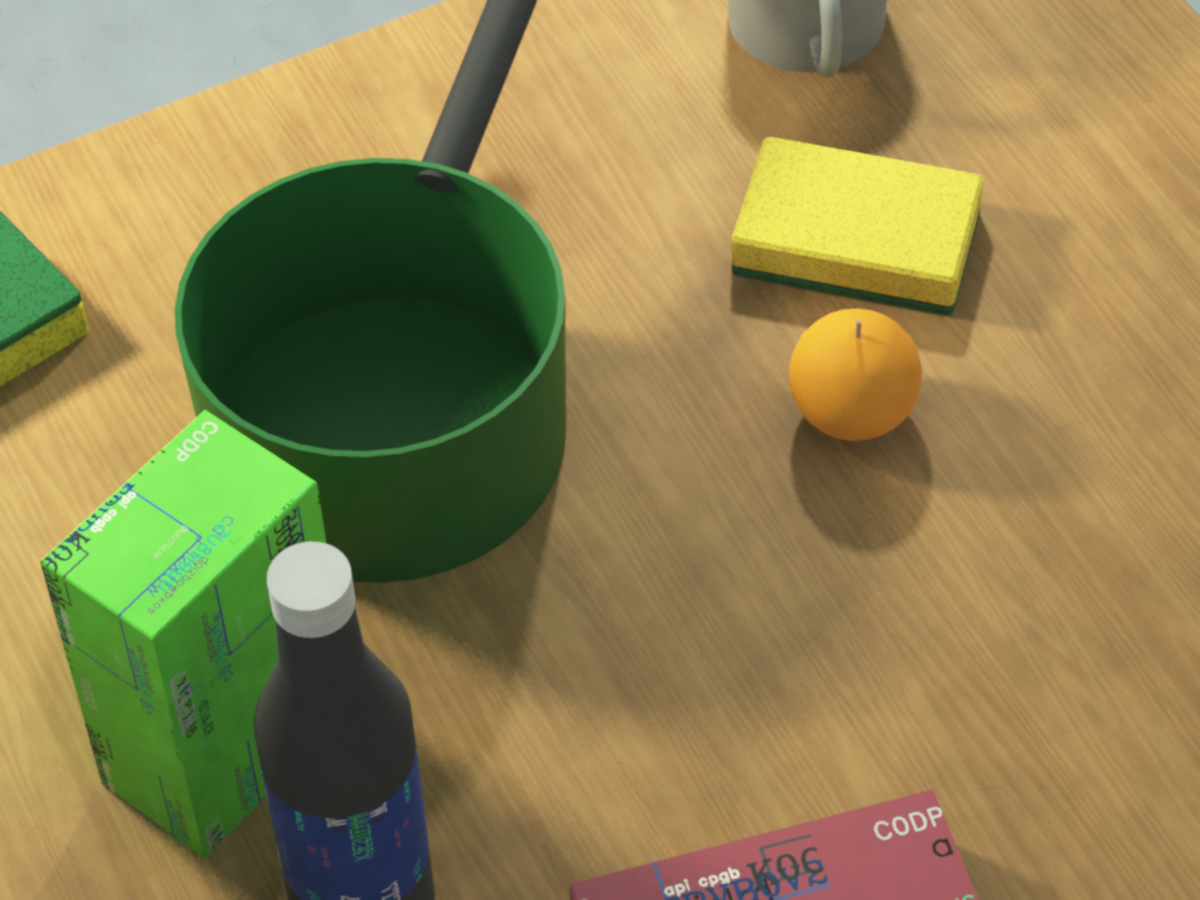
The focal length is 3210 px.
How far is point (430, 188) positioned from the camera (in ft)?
4.767

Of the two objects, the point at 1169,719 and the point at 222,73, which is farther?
the point at 222,73

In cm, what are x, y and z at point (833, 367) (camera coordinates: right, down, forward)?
(10.4, -3.7, 142.4)

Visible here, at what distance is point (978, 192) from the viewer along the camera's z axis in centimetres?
151.9

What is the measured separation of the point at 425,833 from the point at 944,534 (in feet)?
0.964

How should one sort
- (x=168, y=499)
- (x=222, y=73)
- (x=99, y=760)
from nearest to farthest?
(x=168, y=499) → (x=99, y=760) → (x=222, y=73)

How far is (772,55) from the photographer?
1602 millimetres

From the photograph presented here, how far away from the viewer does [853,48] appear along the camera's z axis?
63.00 inches

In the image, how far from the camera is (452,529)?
1400 millimetres

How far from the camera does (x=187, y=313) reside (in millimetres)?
1408

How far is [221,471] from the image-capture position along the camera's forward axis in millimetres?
1254

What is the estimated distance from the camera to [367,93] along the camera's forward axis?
1.603 m

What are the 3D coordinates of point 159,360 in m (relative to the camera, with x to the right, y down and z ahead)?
(-0.206, -0.042, 1.501)

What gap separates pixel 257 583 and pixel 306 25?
159.7 cm

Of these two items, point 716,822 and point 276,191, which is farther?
point 276,191

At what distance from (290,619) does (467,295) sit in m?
0.390

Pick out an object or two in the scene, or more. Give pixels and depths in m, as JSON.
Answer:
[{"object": "sponge", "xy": [857, 225], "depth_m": 1.506}, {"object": "pot", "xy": [393, 337], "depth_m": 1.501}]

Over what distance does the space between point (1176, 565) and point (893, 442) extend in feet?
0.459
